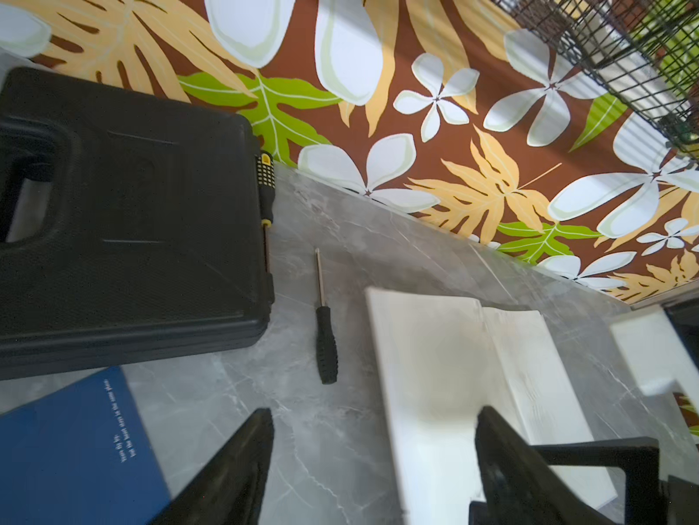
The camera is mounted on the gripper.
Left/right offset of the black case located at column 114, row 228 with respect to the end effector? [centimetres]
left by 19.0
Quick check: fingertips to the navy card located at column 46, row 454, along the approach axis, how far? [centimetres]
5.7
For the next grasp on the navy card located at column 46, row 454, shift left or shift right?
left
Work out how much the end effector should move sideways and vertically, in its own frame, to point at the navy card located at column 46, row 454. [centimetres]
left by 21.8 and down by 10.8
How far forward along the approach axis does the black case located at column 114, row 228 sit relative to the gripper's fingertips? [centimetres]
14.0
